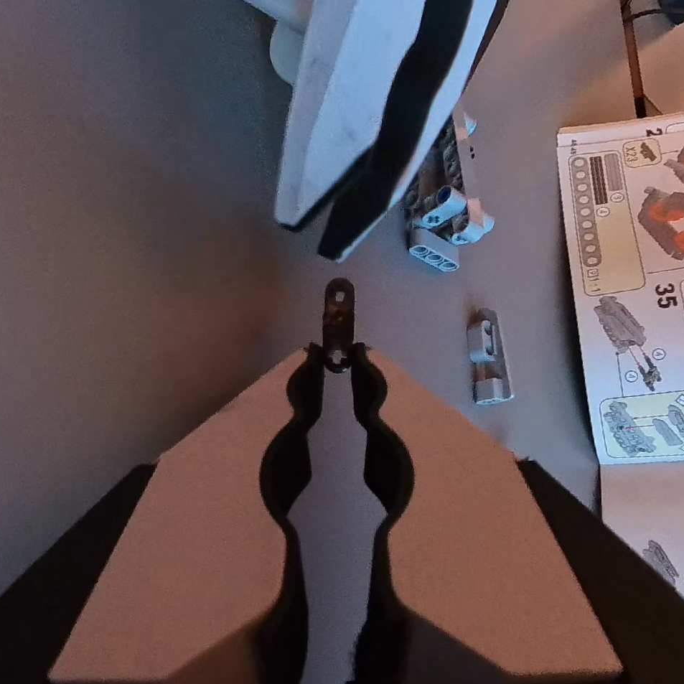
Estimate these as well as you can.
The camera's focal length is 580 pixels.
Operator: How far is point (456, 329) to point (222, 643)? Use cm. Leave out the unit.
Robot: 17.1
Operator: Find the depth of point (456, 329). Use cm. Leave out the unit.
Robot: 22.1
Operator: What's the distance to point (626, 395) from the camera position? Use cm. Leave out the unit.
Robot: 25.1
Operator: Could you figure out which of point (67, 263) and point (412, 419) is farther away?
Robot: point (67, 263)
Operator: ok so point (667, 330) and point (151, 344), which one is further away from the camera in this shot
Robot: point (667, 330)
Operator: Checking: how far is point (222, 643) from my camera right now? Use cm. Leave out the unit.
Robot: 6.4
